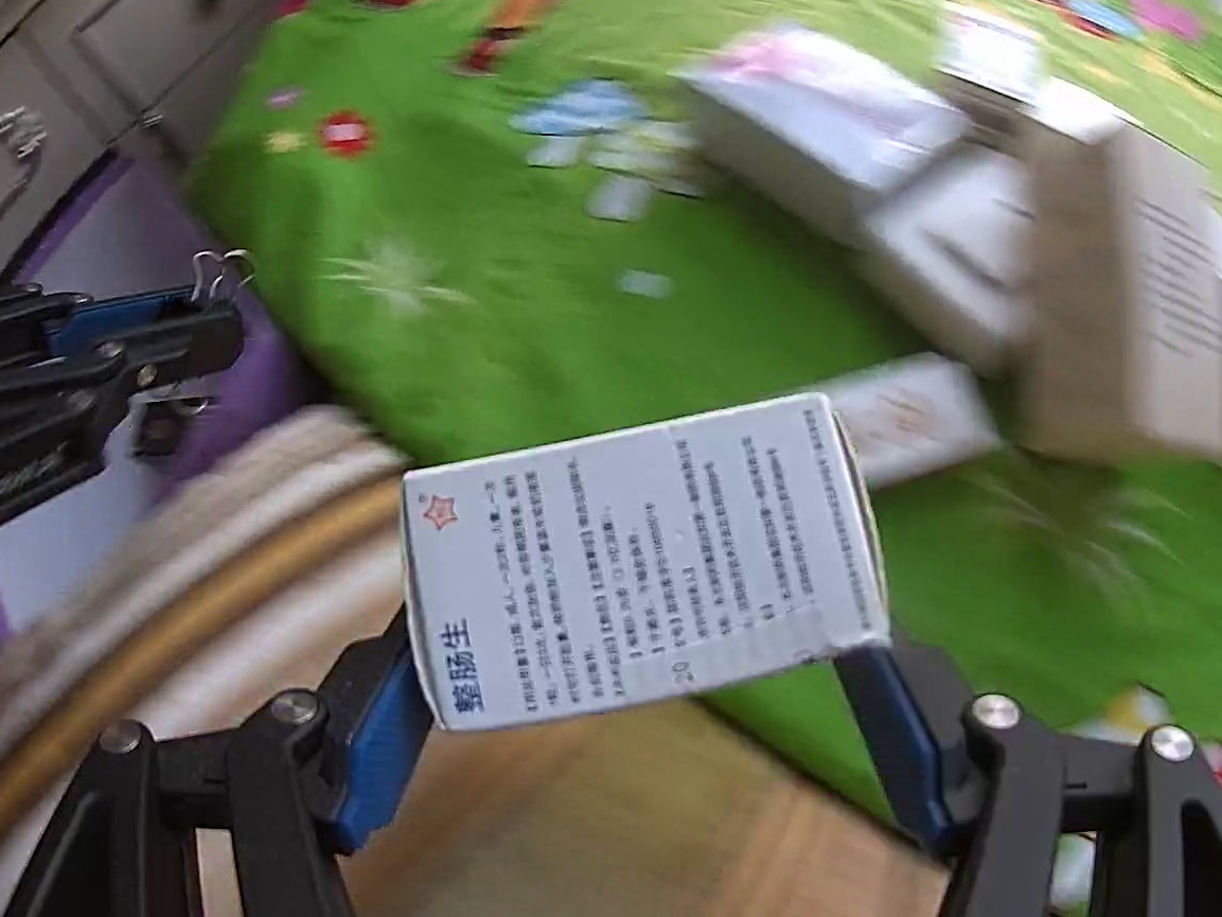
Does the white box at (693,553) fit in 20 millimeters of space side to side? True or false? False
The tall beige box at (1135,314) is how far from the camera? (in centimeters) 13.1
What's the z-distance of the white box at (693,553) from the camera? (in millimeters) 88
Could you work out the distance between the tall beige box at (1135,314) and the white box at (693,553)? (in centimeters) 13.3
